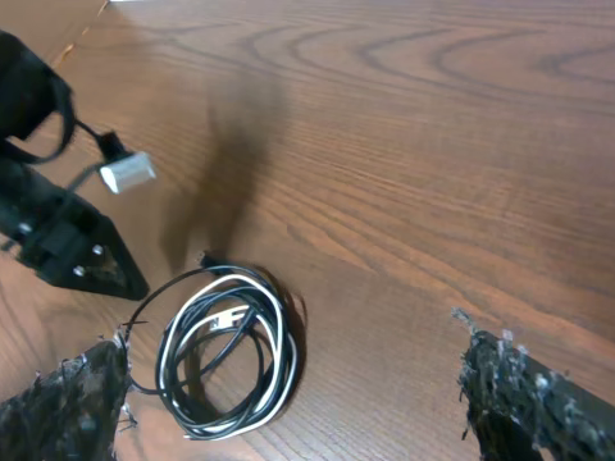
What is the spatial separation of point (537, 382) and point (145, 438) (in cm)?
39.9

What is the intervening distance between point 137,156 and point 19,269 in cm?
37.2

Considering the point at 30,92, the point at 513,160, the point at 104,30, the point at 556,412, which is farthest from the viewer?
the point at 104,30

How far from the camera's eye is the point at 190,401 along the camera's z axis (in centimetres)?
37.5

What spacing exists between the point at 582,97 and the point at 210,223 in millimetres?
376

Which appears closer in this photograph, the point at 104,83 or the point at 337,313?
the point at 337,313

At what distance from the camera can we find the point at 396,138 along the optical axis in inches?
16.64

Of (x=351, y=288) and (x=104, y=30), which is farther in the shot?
(x=104, y=30)

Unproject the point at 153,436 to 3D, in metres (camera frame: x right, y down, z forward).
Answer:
(-0.144, 0.192, 0.379)

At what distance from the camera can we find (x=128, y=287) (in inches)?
13.51

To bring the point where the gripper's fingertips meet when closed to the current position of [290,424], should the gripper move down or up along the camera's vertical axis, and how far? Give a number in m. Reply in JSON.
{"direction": "down", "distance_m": 0.123}

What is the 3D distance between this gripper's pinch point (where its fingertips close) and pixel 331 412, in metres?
0.259

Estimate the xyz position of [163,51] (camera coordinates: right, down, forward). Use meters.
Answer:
(-0.248, -0.307, 0.696)

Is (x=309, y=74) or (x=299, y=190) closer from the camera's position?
(x=299, y=190)

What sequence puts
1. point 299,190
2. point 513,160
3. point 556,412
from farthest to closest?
1. point 299,190
2. point 513,160
3. point 556,412

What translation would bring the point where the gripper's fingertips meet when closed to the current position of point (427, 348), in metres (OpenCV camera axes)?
(0.097, 0.056, 0.228)

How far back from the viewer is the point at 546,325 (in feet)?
0.984

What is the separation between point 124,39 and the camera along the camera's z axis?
2.564ft

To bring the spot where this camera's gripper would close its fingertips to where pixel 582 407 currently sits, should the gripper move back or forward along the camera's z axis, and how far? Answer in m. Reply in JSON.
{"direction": "back", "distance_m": 0.029}

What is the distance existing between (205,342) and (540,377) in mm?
366

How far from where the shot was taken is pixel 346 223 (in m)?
0.401

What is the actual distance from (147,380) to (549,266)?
37.2cm

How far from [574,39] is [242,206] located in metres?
0.359

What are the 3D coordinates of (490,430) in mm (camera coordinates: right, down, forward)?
(37, 40, 85)

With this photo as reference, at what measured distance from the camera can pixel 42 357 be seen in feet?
1.579

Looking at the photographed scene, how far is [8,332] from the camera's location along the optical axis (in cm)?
52.8

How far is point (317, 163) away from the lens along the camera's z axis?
449 mm
